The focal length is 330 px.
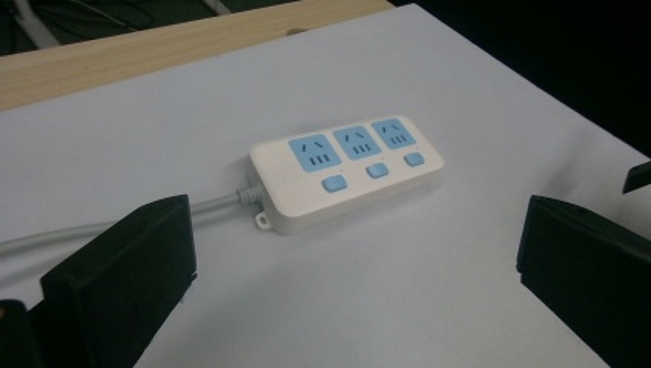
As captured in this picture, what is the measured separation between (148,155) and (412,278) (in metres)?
0.227

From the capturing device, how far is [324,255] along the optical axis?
249 mm

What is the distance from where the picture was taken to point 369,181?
0.869 ft

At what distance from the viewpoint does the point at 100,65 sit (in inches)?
13.16

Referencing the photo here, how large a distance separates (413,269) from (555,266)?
7.62 inches

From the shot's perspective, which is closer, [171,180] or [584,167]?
[171,180]

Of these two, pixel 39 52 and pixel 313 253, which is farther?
pixel 39 52

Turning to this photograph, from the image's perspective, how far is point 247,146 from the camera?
292mm

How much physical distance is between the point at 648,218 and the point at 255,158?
17.55 inches

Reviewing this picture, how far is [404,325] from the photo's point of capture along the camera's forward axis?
23.3cm

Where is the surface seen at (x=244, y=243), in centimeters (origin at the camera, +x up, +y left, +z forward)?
(-4.2, 5.8, 23.8)

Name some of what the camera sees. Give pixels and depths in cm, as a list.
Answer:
- power strip (346, 172): 26.4 cm

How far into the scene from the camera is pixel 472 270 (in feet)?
0.903

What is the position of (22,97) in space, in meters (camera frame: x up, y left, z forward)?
(0.076, 0.263, 0.287)

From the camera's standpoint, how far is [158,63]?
35.8cm

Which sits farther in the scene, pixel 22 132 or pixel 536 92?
pixel 536 92

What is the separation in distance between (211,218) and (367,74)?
263mm

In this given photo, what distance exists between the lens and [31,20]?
1273mm
